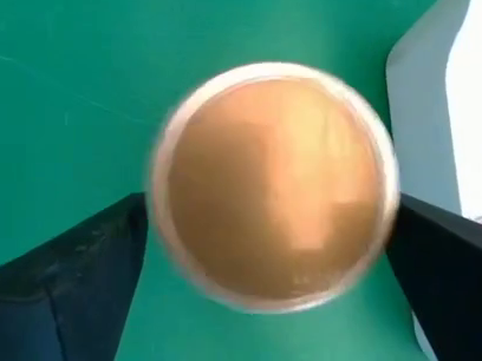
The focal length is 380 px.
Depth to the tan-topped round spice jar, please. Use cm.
8.5 cm.

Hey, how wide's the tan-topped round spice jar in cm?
5.7 cm.

